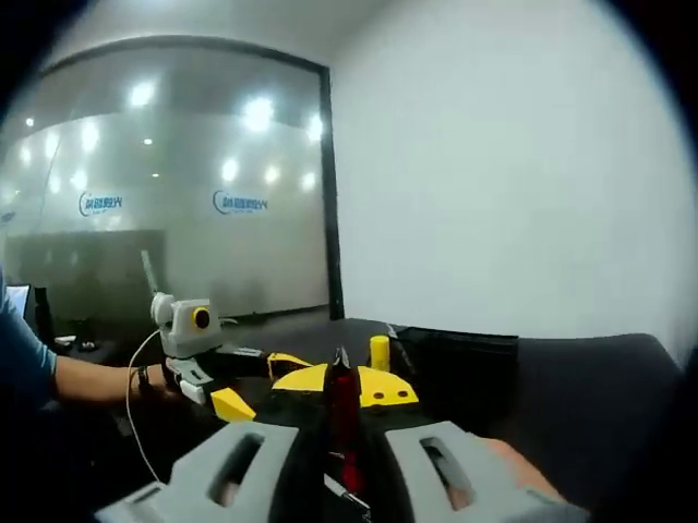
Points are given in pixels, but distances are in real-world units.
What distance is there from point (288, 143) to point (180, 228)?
25.46 inches

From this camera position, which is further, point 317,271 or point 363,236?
point 317,271

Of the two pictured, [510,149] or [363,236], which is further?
[363,236]

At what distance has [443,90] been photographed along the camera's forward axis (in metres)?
0.602

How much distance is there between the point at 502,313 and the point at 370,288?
54.0cm

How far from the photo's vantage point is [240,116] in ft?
2.832

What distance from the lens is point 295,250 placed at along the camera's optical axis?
1008 mm

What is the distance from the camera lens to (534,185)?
43.1cm

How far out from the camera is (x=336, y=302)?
3.564 ft

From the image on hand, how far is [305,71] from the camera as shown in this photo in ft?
3.573

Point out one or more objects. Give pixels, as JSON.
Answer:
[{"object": "glass wall", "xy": [163, 218]}]

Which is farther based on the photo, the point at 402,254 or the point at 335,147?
the point at 335,147

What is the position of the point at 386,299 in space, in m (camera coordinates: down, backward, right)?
(0.151, -0.880, 0.155)

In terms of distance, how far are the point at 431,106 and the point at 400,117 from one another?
0.146 m

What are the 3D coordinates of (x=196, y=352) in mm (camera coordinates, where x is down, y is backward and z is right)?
(108, -213, -175)

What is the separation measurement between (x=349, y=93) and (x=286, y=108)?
0.348 metres

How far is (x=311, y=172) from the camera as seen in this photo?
3.538 feet

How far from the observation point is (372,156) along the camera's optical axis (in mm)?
905
